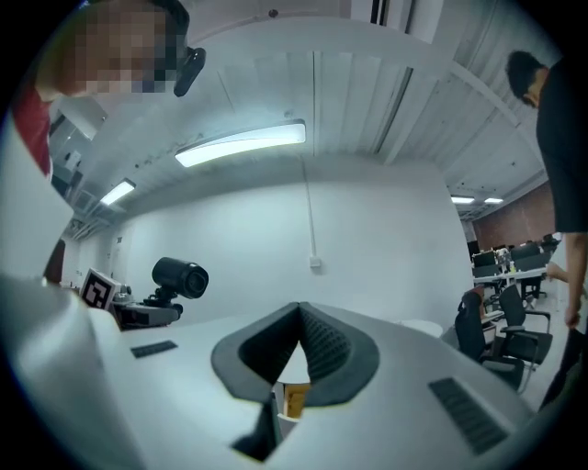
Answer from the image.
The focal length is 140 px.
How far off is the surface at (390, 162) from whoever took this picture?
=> I'd say 145.6 cm.
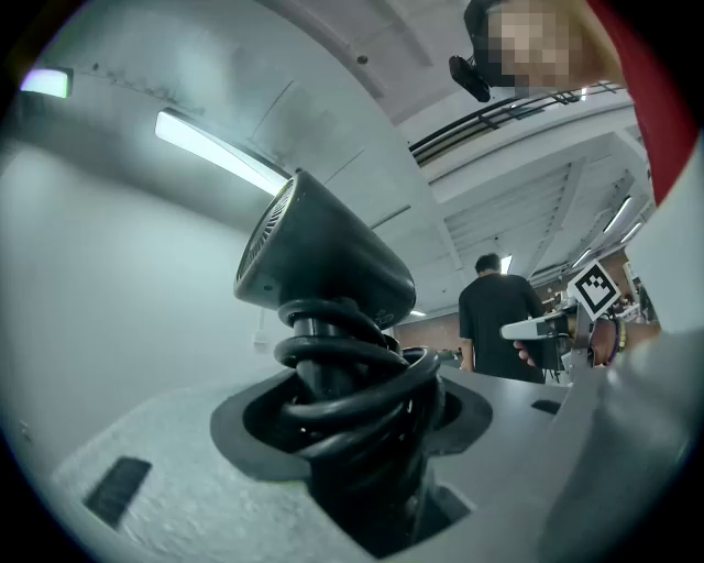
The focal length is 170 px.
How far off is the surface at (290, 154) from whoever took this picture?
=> I'd say 112.8 cm.
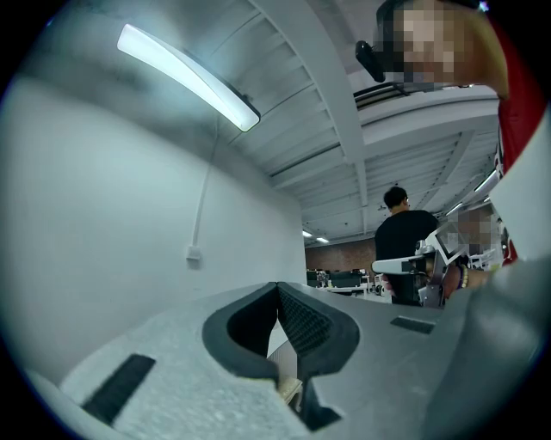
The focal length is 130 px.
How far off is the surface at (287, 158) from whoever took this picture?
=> I'd say 174.6 cm.
